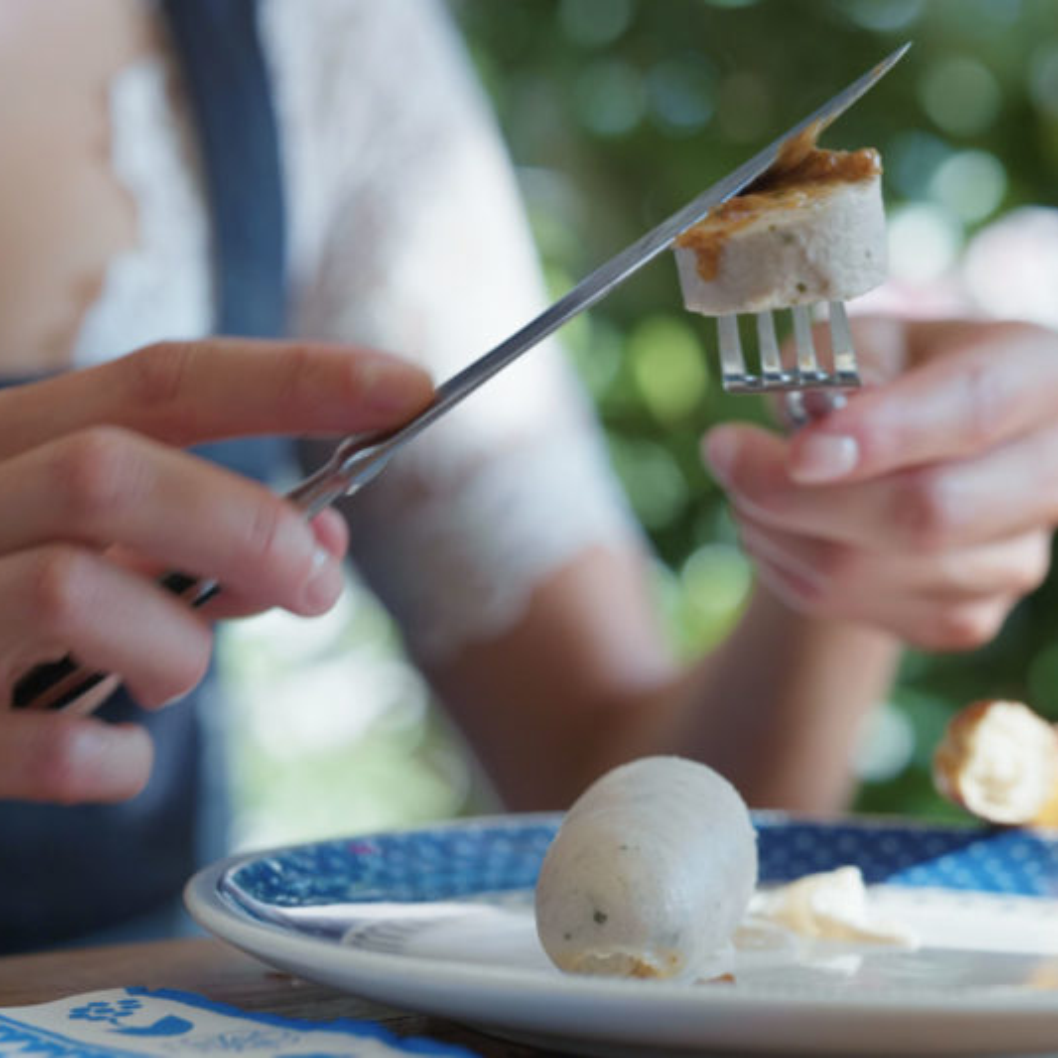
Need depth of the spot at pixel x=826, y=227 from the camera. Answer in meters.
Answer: 0.458 meters
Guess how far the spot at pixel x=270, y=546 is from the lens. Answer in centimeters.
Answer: 44.0 centimeters
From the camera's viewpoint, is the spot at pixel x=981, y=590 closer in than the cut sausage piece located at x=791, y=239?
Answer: No
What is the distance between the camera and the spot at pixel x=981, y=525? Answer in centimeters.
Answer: 54.4 centimeters
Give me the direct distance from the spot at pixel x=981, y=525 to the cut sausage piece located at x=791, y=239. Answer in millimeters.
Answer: 111 millimeters
